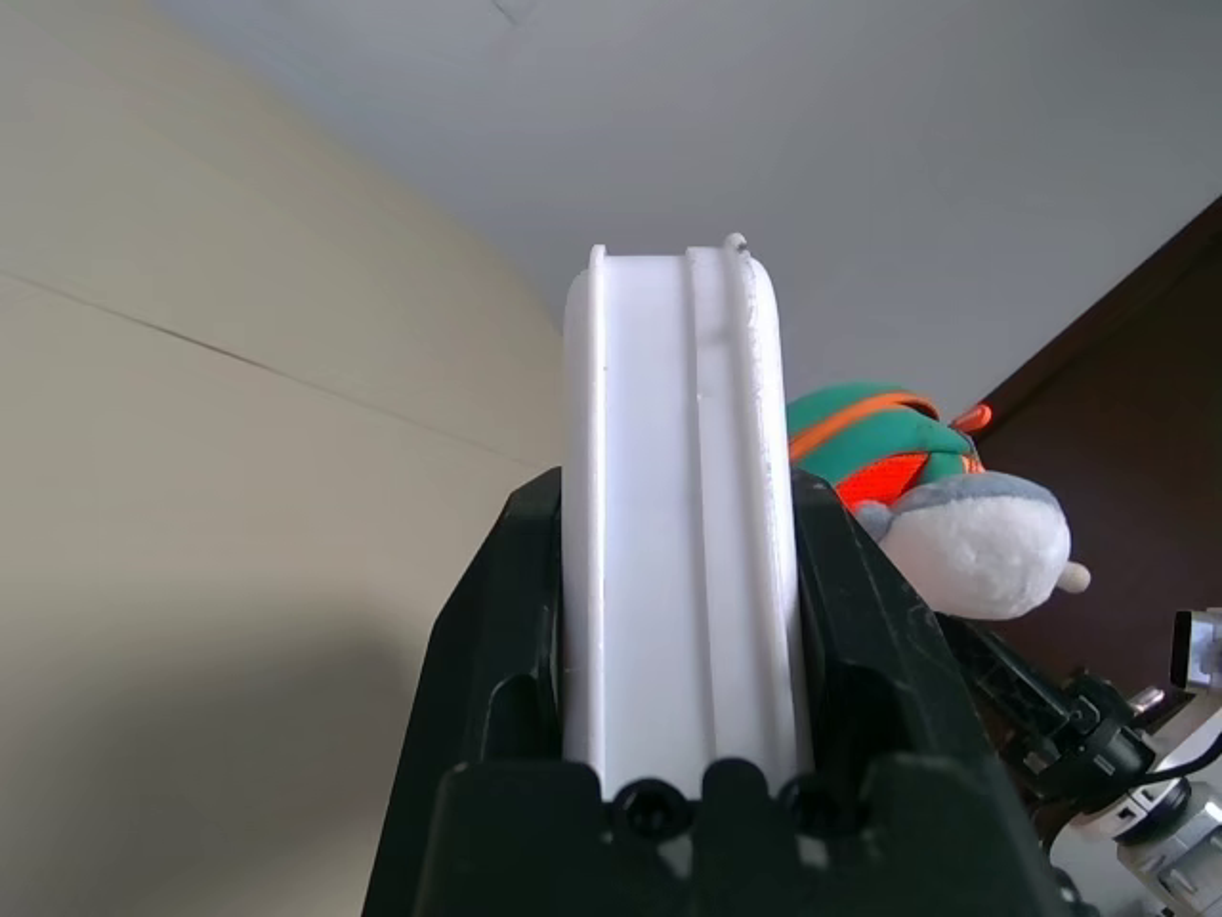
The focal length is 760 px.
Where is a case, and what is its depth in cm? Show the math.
Position in the image: (678, 514)
Edge pixels: (563, 525), (790, 509)
Apparent size = √((790 − 563)² + (525 − 509)²) = 228 px
Physical size ≈ 2.8 cm
Depth = focal length × physical size ÷ apparent size = 760 × 2.8 ÷ 228 = 9.3 cm
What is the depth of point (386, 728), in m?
0.296
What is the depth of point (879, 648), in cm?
7.9
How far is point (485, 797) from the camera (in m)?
0.063
